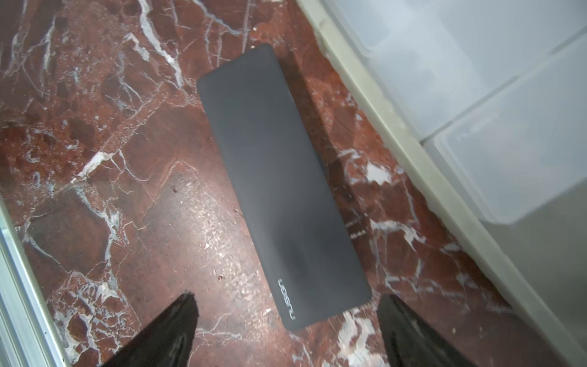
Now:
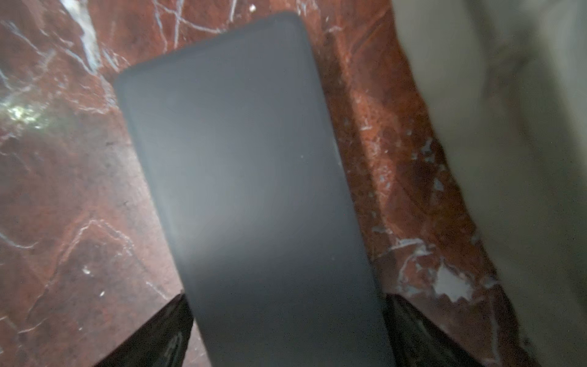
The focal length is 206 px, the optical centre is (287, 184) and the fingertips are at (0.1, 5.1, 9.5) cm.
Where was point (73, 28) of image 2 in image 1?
[171, 70]
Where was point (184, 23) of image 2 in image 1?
[221, 59]
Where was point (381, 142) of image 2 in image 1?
[323, 99]
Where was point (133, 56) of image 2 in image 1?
[198, 78]
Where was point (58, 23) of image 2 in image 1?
[164, 69]
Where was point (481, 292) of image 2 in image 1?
[396, 176]
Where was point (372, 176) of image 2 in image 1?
[321, 118]
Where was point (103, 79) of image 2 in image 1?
[184, 90]
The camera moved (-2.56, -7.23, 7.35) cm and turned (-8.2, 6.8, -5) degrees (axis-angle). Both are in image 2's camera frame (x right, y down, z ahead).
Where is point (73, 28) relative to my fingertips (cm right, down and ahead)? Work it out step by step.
In image 1: (171, 70)
Lens distortion: small
With the camera's turn undone = (171, 70) rotated by (8.2, -6.8, 5) degrees = (135, 3)
Parallax in x = 135 - 73 = 62 px
Pixels from centre = 135 - 287 = -152 px
Depth = (focal length · move right - pixels from centre · move ahead) / parallax = (206 · (-2.56) - (-152) · 7.35) / 62 = (-527.36 - (-1117.2)) / 62 = 589.84 / 62 = 9.5 cm
Right of the camera ≈ -9.9 cm
Down from the camera ≈ -6.8 cm
From the fingertips = (right, down, depth) - fingertips = (-9.9, -6.8, 9.5) - (0.1, 5.1, 9.5) = (-10.0, -11.9, 0.0) cm
Between the fingers? no
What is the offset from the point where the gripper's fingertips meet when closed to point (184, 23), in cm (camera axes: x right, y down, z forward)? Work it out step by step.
In image 1: (221, 59)
Lens distortion: small, but non-square pixels can throw off triangulation
Depth ≈ 9.2 cm
Right of the camera ≈ -4.6 cm
Down from the camera ≈ -6.7 cm
From the fingertips = (right, down, depth) - fingertips = (-4.6, -6.7, 9.2) - (0.1, 5.1, 9.5) = (-4.7, -11.8, -0.3) cm
Between the fingers? no
